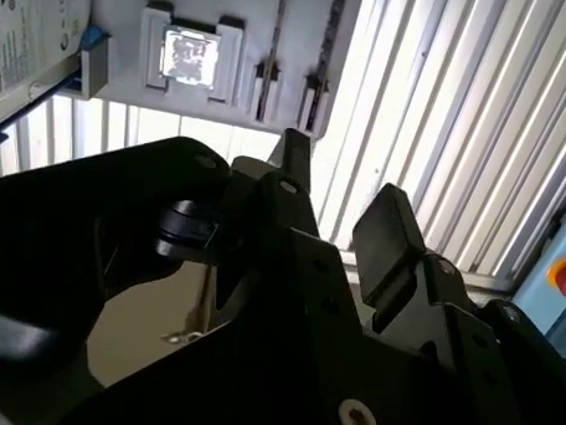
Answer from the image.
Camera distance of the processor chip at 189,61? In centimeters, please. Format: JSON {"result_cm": 32.6}
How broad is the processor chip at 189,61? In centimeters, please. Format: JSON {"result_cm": 3.5}
